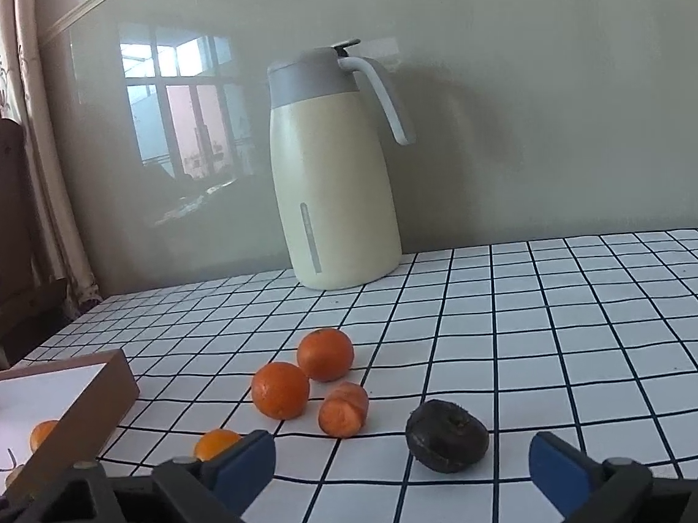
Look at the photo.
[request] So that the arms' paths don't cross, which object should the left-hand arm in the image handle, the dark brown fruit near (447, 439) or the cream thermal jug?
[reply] the cream thermal jug
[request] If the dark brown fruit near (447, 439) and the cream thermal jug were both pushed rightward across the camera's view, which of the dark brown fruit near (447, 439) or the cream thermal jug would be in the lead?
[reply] the dark brown fruit
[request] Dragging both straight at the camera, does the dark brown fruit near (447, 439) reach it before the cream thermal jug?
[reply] yes
